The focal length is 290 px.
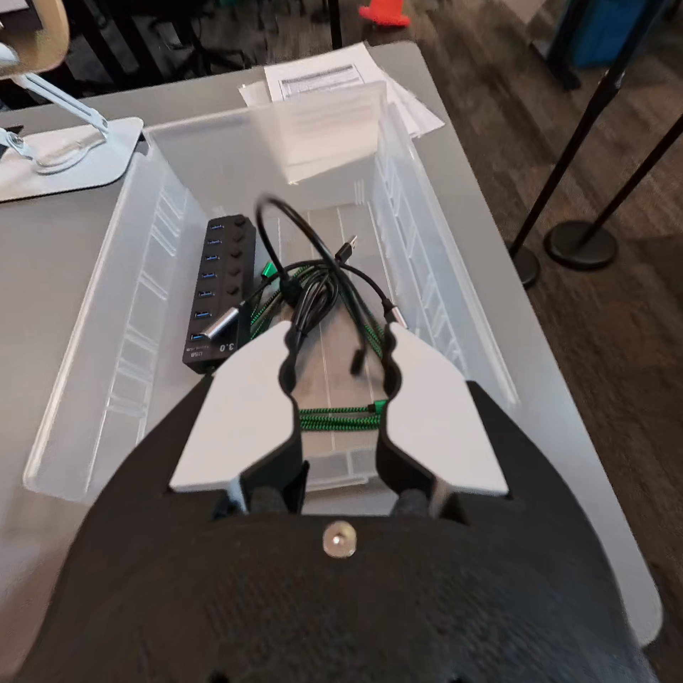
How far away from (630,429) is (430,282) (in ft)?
3.50

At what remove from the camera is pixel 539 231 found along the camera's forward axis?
119.3 centimetres

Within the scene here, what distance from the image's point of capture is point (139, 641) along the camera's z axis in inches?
1.55

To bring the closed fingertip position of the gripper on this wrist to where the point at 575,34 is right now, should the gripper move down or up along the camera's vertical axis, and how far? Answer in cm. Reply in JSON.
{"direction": "up", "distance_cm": 170.3}

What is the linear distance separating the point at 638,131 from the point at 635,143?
0.317 ft

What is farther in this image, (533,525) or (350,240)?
(350,240)

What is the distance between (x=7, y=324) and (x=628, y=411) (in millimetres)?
1353

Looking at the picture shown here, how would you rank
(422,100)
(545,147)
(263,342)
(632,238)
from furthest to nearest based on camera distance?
(545,147), (632,238), (422,100), (263,342)

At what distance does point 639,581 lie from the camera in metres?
0.16

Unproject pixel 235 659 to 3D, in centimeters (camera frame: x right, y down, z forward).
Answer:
(-1.4, 4.2, 3.8)

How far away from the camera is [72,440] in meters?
0.14

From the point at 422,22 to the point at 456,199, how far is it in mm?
2952

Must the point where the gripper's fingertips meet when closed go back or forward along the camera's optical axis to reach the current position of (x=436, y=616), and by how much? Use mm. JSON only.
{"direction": "back", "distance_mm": 103}

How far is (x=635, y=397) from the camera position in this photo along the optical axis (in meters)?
0.88

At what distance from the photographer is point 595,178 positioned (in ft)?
4.22

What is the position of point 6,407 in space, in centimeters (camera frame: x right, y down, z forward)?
(-30.0, 6.0, 25.7)

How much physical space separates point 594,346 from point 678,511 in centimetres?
47.4

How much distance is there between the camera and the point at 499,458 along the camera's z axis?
0.07m

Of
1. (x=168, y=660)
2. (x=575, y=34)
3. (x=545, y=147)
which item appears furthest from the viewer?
(x=575, y=34)

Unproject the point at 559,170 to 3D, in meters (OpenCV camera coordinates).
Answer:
(0.581, -0.456, 0.765)

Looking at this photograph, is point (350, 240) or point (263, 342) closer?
point (263, 342)

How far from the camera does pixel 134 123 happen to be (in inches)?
17.94

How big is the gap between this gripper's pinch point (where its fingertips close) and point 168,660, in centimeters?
12.0

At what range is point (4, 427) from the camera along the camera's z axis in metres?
0.25

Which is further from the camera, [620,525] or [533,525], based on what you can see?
[620,525]

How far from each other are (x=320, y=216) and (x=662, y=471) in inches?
44.46

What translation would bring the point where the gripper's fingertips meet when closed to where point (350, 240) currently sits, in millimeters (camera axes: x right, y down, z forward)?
(9, -88, 123)
